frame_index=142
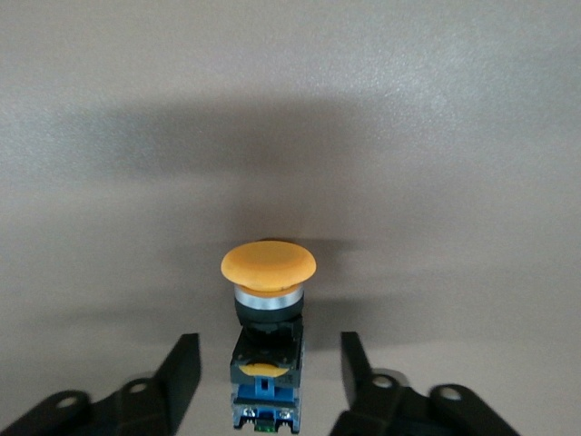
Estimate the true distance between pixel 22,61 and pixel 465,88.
18.6 centimeters
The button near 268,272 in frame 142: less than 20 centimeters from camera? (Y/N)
Y
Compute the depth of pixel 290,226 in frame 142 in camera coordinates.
16.3 centimeters
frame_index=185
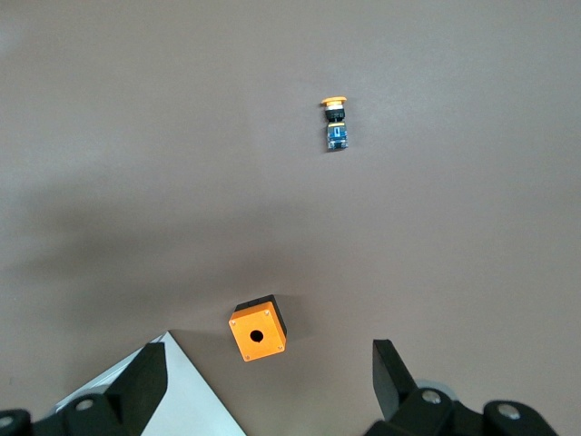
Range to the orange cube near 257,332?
58.4 centimeters
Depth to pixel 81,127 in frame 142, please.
15.6 centimeters
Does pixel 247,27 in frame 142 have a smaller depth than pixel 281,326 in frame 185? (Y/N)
Y
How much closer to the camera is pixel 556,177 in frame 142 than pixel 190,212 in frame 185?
45.9 centimeters
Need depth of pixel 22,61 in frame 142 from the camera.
14.9 centimeters
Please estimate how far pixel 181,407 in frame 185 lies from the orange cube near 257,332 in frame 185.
16.8 centimeters
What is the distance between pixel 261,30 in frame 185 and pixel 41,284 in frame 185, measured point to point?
60.3 centimeters
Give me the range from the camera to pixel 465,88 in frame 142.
14.1 centimeters
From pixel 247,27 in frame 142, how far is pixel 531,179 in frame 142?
13.5 centimeters
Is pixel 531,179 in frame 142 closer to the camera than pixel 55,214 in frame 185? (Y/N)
Y
